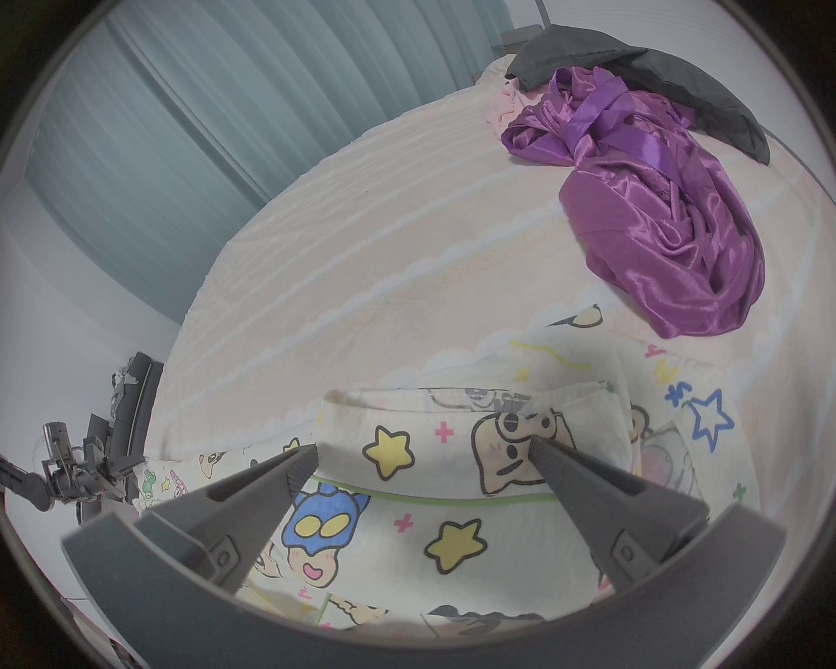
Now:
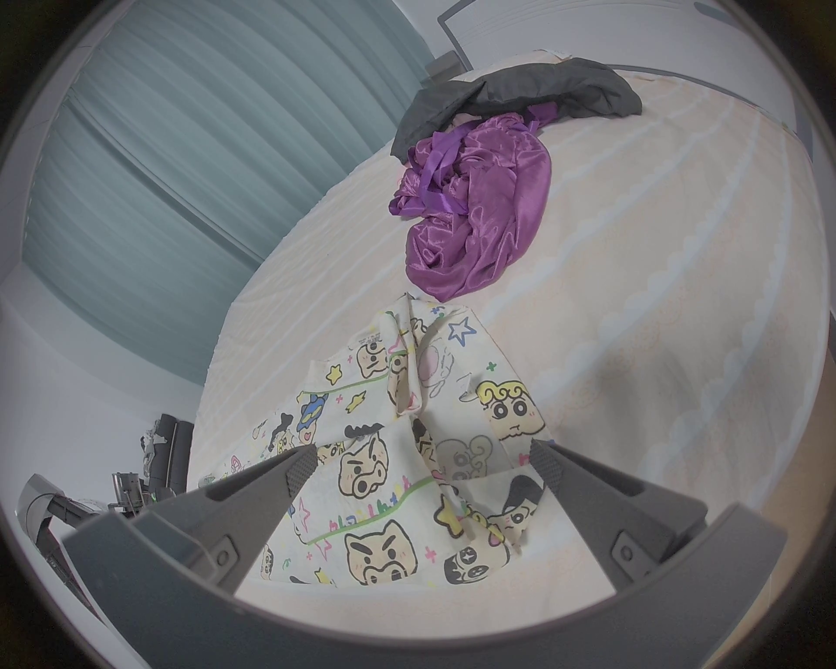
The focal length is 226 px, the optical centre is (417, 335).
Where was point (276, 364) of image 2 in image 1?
[258, 346]
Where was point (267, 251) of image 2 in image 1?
[279, 189]
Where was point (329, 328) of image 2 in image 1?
[371, 311]
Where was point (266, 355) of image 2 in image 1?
[247, 323]
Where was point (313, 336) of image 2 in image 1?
[332, 317]
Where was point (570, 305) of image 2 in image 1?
out of view
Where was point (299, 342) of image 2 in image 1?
[303, 319]
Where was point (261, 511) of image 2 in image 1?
on the gripper
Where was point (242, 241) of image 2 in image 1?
[252, 174]
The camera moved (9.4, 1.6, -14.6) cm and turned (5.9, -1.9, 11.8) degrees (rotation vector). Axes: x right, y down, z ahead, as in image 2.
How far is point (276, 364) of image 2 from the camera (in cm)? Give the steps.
Same point in image 1: (258, 346)
Lens distortion: too large to triangulate
Depth by eye ~ 36.1 cm
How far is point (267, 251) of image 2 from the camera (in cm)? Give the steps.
Same point in image 1: (279, 189)
Lens distortion: too large to triangulate
Depth by eye ~ 129.7 cm
